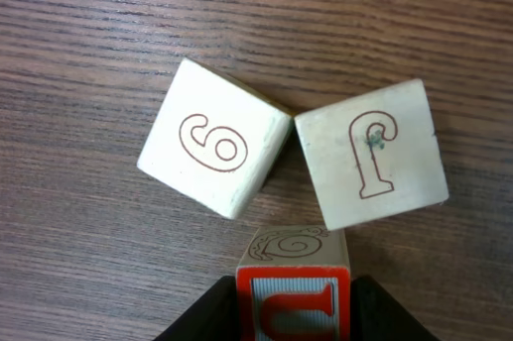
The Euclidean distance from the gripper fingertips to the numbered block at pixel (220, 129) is 0.052 m.
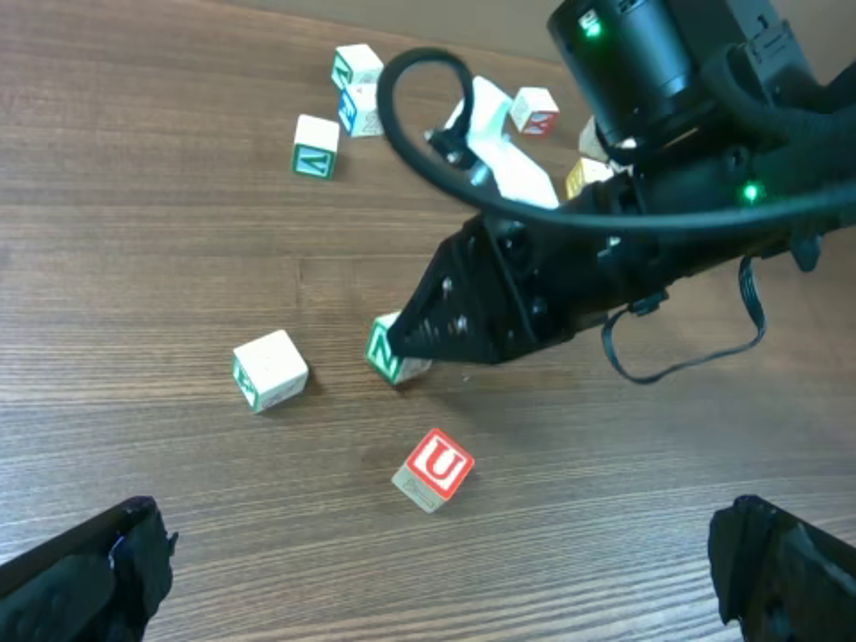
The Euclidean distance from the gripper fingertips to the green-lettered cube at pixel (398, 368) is 0.252 m.
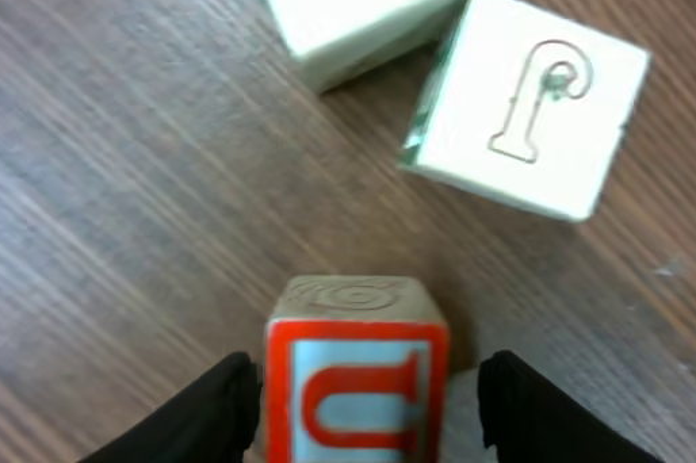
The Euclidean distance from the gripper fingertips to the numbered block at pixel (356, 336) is 0.028 m.
